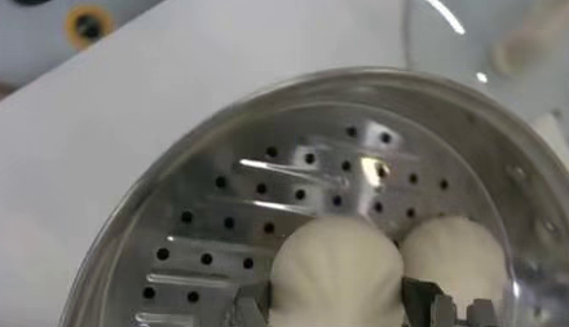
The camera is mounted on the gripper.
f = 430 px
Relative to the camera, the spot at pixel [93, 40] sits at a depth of 849 mm.
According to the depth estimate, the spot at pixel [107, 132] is 381 mm from the camera.
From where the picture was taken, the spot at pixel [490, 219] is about 289 mm away.
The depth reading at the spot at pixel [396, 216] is 281 mm.
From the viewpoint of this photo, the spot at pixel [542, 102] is 473 mm away.
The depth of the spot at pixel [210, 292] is 253 mm.
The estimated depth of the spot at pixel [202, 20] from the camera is 403 mm.
